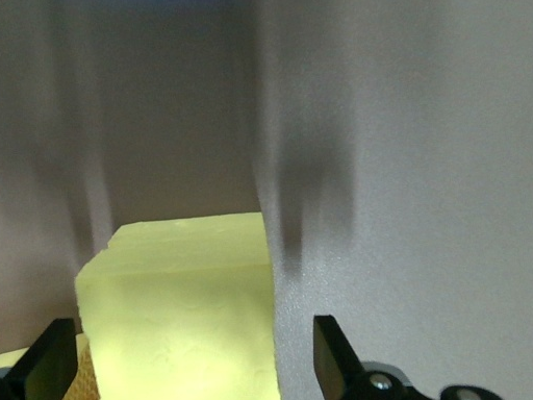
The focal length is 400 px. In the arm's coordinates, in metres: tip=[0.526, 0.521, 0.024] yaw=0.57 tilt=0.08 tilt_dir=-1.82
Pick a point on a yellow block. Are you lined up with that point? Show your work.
Yellow block: pixel (179, 319)
Spot straight below the gripper: (195, 321)
Gap right in the image: about 0.001 m
Gap up in the image: about 0.024 m
Image right, in the arm's axes = (cos(yaw), sin(yaw)) = (cos(0.57), sin(0.57)) = (0.842, 0.540)
Image up, in the arm's axes = (-sin(yaw), cos(yaw)) = (-0.540, 0.842)
Move = gap right * image right + gap up * image up = 0.001 * (0.842, 0.540) + 0.024 * (-0.540, 0.842) = (-0.012, 0.021) m
Goal = tip + move = (0.526, 0.521) + (-0.012, 0.021) = (0.514, 0.542) m
Distance to move = sqrt((-0.012)^2 + 0.021^2) = 0.024 m
Lined up (within 0.02 m)? 0.024 >= 0.02, so no
